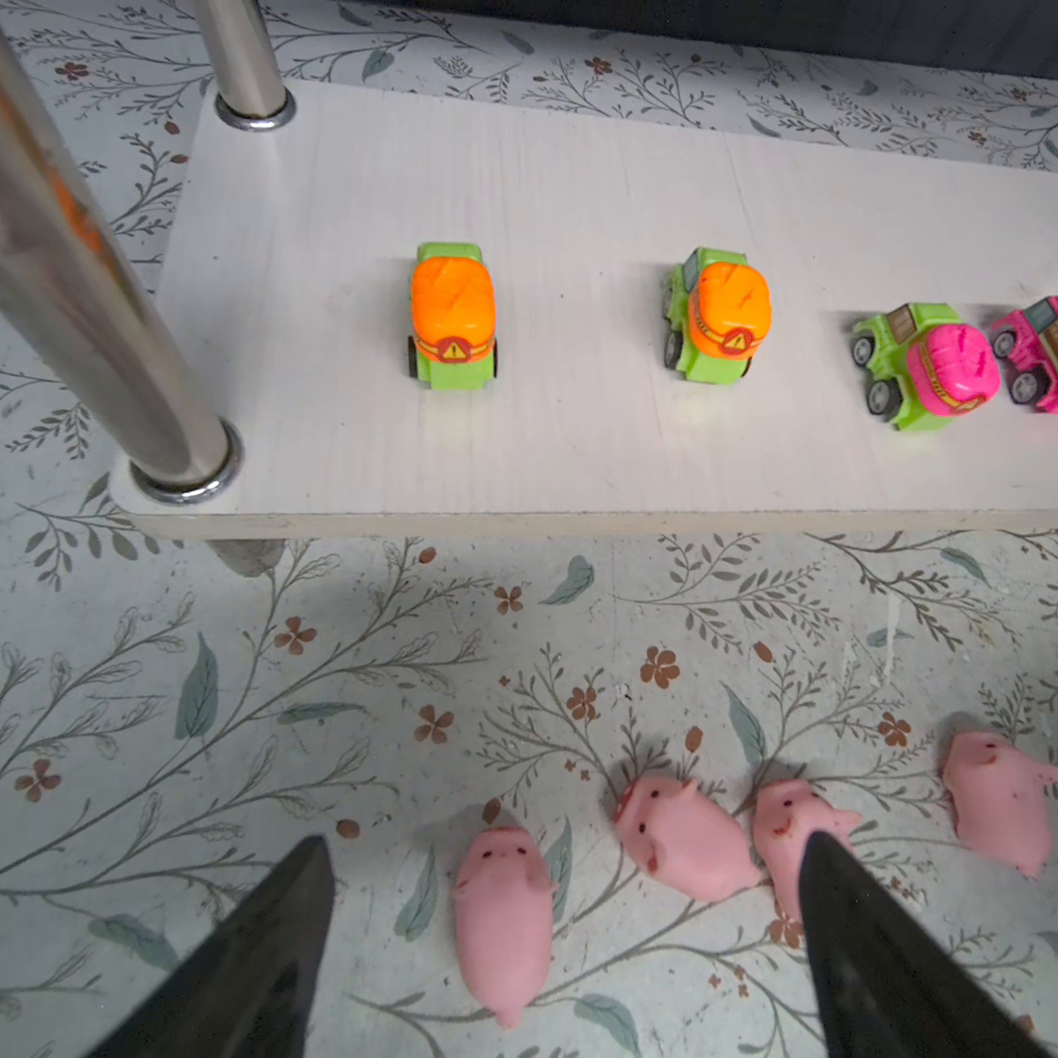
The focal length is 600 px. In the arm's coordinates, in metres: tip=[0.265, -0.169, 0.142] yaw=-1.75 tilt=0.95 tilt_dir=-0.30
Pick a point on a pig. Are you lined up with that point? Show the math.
Pig: pixel (502, 890)
Where the gripper would land if lowered straight down: (507, 867)
Offset right in the image ≈ -0.001 m
Offset up in the image ≈ -0.006 m
Image right, in the arm's axes = (cos(yaw), sin(yaw)) = (cos(-1.75), sin(-1.75)) = (-0.178, -0.984)
Image up, in the arm's axes = (-sin(yaw), cos(yaw)) = (0.984, -0.178)
Move = offset right × image right + offset up × image up = -0.001 × (-0.178, -0.984) + (-0.006) × (0.984, -0.178) = (-0.006, 0.002) m
Target = tip + move = (0.265, -0.169) + (-0.006, 0.002) = (0.259, -0.167) m
Length of the move = √((-0.006)² + 0.002²) = 0.006 m
Lined up (within 0.02 m)? 0.006 < 0.02, so yes
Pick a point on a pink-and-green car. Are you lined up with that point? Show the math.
Pink-and-green car: pixel (926, 358)
Where the gripper would land if lowered straight down: (507, 867)
Offset right in the image ≈ 0.140 m
Offset up in the image ≈ 0.149 m
Image right, in the arm's axes = (cos(yaw), sin(yaw)) = (cos(-1.75), sin(-1.75)) = (-0.178, -0.984)
Image up, in the arm's axes = (-sin(yaw), cos(yaw)) = (0.984, -0.178)
Move = offset right × image right + offset up × image up = 0.140 × (-0.178, -0.984) + 0.149 × (0.984, -0.178) = (0.122, -0.164) m
Target = tip + move = (0.265, -0.169) + (0.122, -0.164) = (0.387, -0.333) m
Length of the move = √(0.122² + (-0.164)²) = 0.204 m
Lined up (within 0.02 m)? 0.204 ≥ 0.02, so no
